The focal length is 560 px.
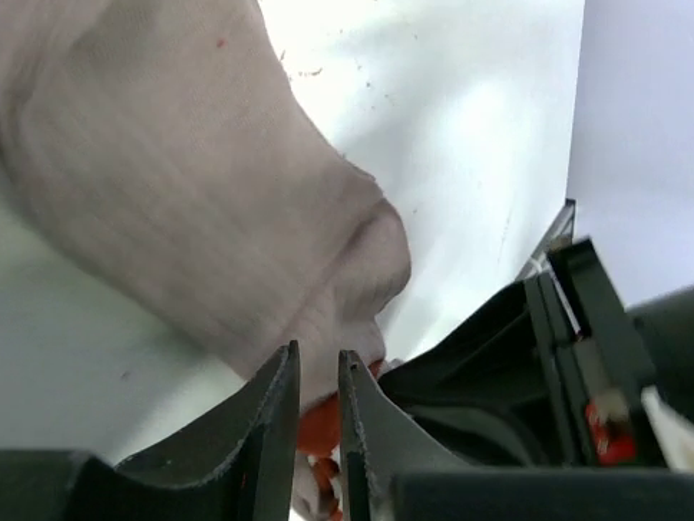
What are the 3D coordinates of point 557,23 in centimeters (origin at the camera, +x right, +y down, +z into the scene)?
(17.4, -19.6, 47.6)

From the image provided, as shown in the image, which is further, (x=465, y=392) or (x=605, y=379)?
(x=465, y=392)

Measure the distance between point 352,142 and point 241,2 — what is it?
0.08 metres

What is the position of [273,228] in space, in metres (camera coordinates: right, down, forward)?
(-0.023, -0.010, 0.175)

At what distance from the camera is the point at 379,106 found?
9.25 inches

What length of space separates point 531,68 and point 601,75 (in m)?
0.23

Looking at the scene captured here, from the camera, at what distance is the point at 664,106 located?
1.944 feet

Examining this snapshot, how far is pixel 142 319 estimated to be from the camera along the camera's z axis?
0.473 ft

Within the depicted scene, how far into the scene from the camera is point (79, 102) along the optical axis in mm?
113

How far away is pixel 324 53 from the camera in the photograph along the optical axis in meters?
0.20

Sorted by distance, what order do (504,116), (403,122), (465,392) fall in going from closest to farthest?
1. (465,392)
2. (403,122)
3. (504,116)

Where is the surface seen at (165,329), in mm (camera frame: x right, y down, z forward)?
(-50, 19, 151)

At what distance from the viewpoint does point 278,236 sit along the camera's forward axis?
178mm

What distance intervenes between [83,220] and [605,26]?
24.18 inches

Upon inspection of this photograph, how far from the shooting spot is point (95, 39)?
0.11 meters

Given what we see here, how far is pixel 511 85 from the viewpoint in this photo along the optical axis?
1.285 ft

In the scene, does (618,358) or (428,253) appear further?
(428,253)

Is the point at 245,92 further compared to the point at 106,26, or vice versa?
the point at 245,92

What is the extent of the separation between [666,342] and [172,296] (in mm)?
133

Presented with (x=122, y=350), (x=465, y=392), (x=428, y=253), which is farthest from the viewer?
(x=428, y=253)

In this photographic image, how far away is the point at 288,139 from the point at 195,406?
0.09 m

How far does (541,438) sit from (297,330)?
3.28 inches

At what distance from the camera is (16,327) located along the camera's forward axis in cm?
11.5
